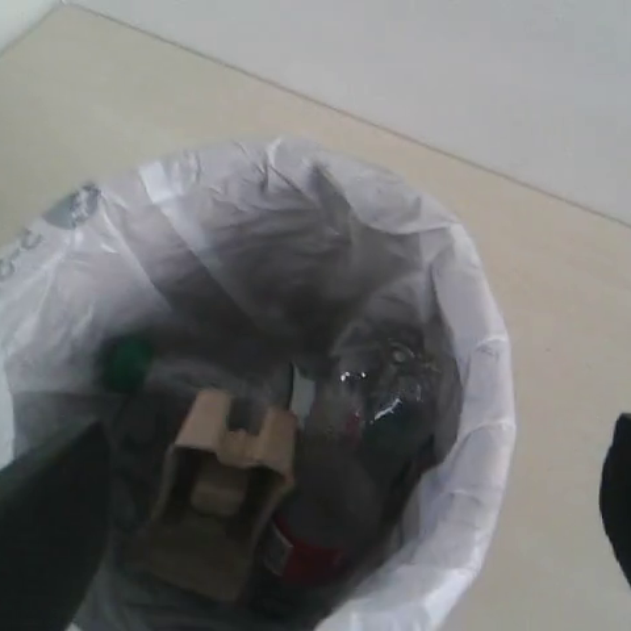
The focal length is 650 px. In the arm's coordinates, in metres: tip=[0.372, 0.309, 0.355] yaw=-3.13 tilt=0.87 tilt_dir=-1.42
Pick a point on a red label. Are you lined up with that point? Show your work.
Red label: pixel (318, 550)
Spot straight below the gripper: (408, 548)
Offset right in the image ≈ -0.058 m
Offset up in the image ≈ 0.017 m
Image right, in the arm's axes = (cos(yaw), sin(yaw)) = (cos(-3.13), sin(-3.13)) = (-1.000, -0.012)
Image up, in the arm's axes = (-sin(yaw), cos(yaw)) = (0.012, -1.000)
Move = offset right × image right + offset up × image up = -0.058 × (-1.000, -0.012) + 0.017 × (0.012, -1.000) = (0.058, -0.016) m
New position = tip + move = (0.372, 0.309) + (0.058, -0.016) = (0.430, 0.293) m
Length of the move = √(0.058² + (-0.016)²) = 0.060 m
Lined up (within 0.02 m)? 0.060 ≥ 0.02, so no
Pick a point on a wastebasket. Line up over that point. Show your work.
Wastebasket: pixel (476, 396)
Spot straight below the gripper: (408, 548)
Offset right in the image ≈ 0.028 m
Offset up in the image ≈ 0.052 m
Image right, in the arm's axes = (cos(yaw), sin(yaw)) = (cos(-3.13), sin(-3.13)) = (-1.000, -0.012)
Image up, in the arm's axes = (-sin(yaw), cos(yaw)) = (0.012, -1.000)
Move = offset right × image right + offset up × image up = 0.028 × (-1.000, -0.012) + 0.052 × (0.012, -1.000) = (-0.027, -0.052) m
New position = tip + move = (0.372, 0.309) + (-0.027, -0.052) = (0.345, 0.257) m
Length of the move = √((-0.027)² + (-0.052)²) = 0.059 m
Lined up before the move (within 0.02 m)? 0.059 ≥ 0.02, so no
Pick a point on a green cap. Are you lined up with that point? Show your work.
Green cap: pixel (129, 362)
Spot straight below the gripper: (408, 548)
Offset right in the image ≈ -0.167 m
Offset up in the image ≈ 0.116 m
Image right, in the arm's axes = (cos(yaw), sin(yaw)) = (cos(-3.13), sin(-3.13)) = (-1.000, -0.012)
Image up, in the arm's axes = (-sin(yaw), cos(yaw)) = (0.012, -1.000)
Move = offset right × image right + offset up × image up = -0.167 × (-1.000, -0.012) + 0.116 × (0.012, -1.000) = (0.168, -0.114) m
New position = tip + move = (0.372, 0.309) + (0.168, -0.114) = (0.540, 0.195) m
Length of the move = √(0.168² + (-0.114)²) = 0.203 m
Lined up (within 0.02 m)? 0.203 ≥ 0.02, so no
